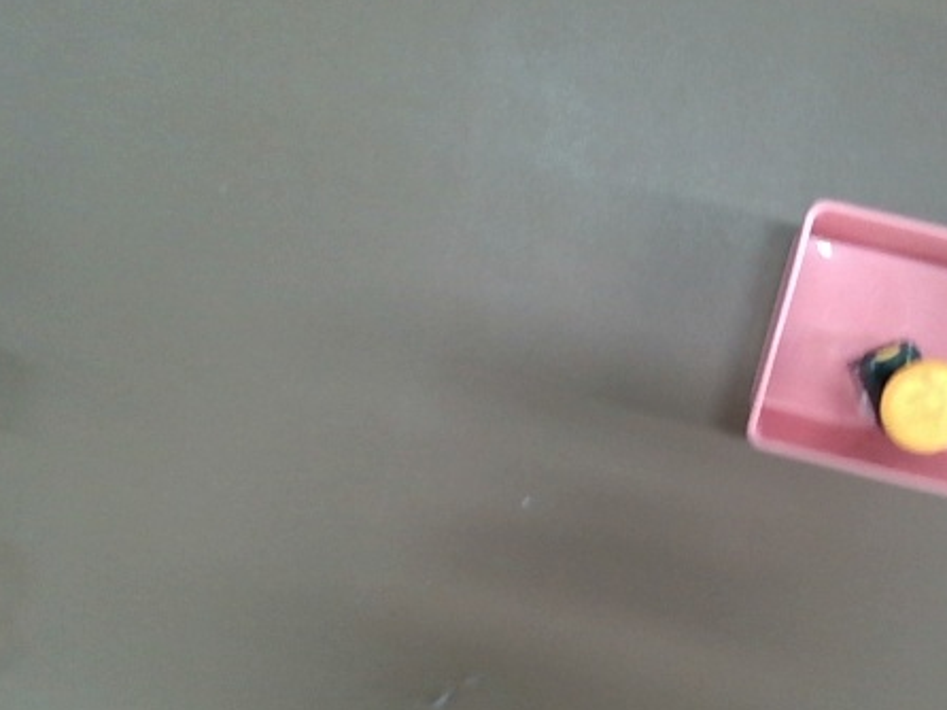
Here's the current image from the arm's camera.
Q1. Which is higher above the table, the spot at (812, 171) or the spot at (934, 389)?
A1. spot at (934, 389)

